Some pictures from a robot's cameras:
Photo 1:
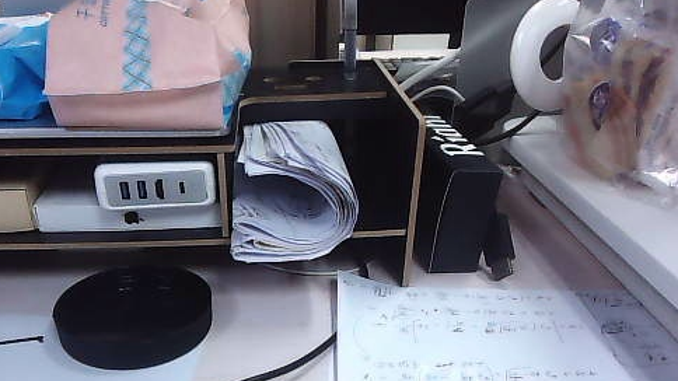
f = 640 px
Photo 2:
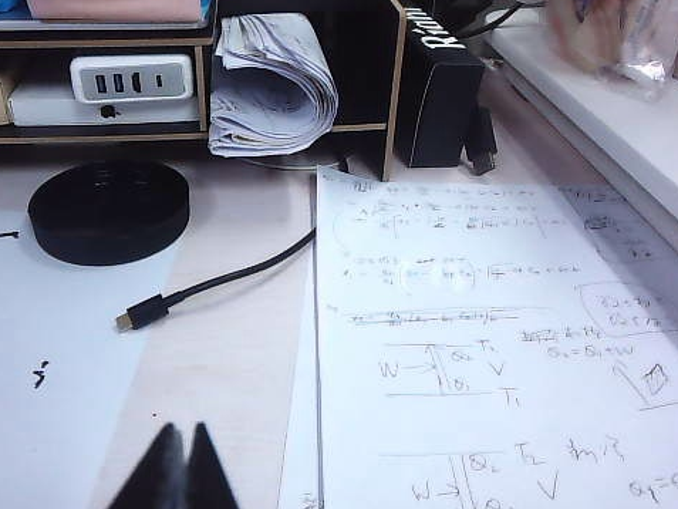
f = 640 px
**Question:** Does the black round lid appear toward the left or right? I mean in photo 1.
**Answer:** left

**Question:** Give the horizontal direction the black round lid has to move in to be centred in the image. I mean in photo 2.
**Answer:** right

